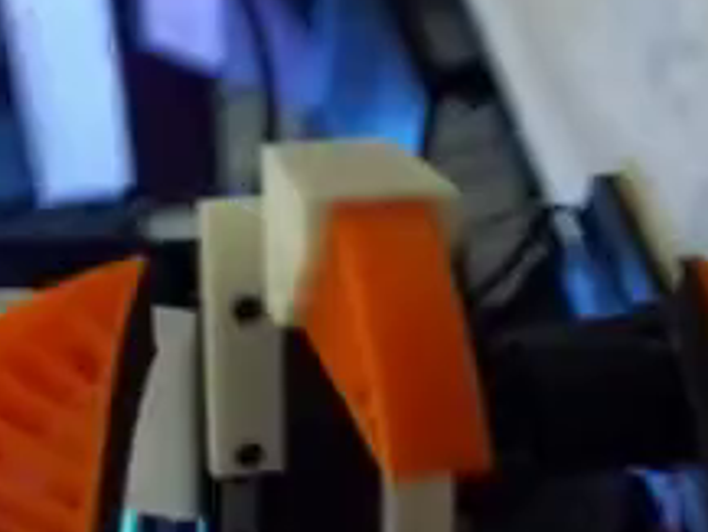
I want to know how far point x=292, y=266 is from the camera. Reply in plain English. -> About 9.9 inches.
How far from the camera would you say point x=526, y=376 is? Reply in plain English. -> Roughly 18.2 inches.
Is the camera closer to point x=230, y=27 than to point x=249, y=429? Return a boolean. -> False
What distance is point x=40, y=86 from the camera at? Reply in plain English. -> It's about 80.8 inches away.
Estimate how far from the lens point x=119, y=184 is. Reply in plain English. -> Looks like 86.8 inches.
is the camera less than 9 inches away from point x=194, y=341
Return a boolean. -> False
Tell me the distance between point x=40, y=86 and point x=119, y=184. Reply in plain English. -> ~9.5 inches
